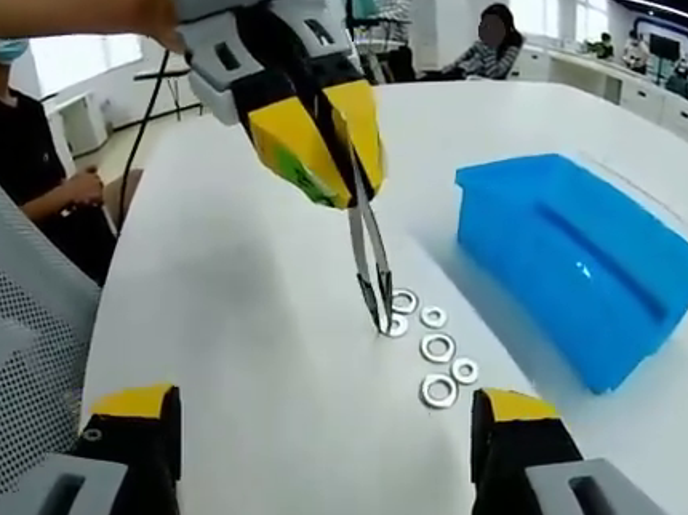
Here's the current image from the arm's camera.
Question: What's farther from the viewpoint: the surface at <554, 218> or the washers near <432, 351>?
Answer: The surface at <554, 218>

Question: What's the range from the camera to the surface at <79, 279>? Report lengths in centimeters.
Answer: 20.1 centimeters

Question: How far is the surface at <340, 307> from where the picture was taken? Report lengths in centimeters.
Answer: 19.7 centimeters

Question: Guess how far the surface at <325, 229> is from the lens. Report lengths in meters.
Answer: 0.259 meters

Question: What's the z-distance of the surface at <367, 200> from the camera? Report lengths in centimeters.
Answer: 11.6 centimeters

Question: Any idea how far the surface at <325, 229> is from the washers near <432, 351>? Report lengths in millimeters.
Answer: 130 millimeters

